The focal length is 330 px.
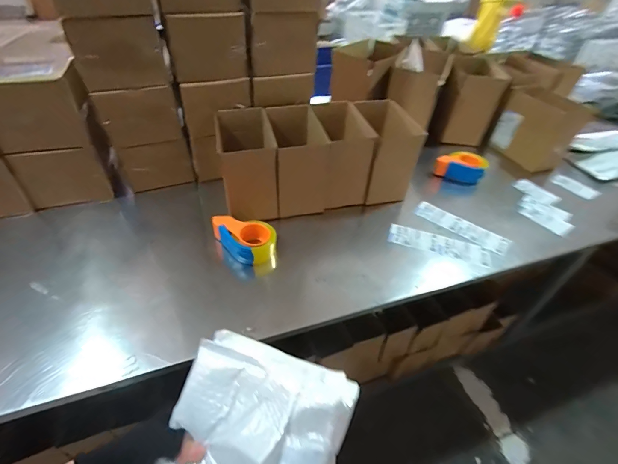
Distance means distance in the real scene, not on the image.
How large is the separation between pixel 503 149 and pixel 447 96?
11.18 inches

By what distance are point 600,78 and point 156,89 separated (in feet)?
7.899

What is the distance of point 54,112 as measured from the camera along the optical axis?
75.6cm

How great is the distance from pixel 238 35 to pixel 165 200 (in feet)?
1.625

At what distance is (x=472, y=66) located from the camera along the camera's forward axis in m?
1.216

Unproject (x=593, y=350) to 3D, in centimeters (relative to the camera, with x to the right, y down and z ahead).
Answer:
(126.6, 52.8, 146.6)

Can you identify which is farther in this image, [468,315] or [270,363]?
[468,315]

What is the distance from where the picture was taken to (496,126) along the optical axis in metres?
1.194

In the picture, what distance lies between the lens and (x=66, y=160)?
83.8 centimetres

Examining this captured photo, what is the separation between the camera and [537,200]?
1.038 m

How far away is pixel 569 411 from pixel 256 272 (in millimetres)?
1508

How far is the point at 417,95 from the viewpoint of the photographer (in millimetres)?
1156

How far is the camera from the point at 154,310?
2.368ft

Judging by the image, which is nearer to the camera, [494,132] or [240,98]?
[240,98]

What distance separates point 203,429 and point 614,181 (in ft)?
4.768

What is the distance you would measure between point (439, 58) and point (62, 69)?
1.168 meters

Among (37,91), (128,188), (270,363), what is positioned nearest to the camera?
(270,363)

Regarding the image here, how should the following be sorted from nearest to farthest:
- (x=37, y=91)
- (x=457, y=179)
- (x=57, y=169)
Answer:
(x=37, y=91) < (x=57, y=169) < (x=457, y=179)

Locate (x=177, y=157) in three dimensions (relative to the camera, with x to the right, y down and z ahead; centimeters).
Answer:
(-37.9, -21.3, 94.6)

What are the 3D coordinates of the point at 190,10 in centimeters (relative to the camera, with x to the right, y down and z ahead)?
(-27.3, -51.2, 76.2)

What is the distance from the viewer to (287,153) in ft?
2.595

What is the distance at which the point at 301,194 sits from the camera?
889 millimetres

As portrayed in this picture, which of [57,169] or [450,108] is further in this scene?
[450,108]
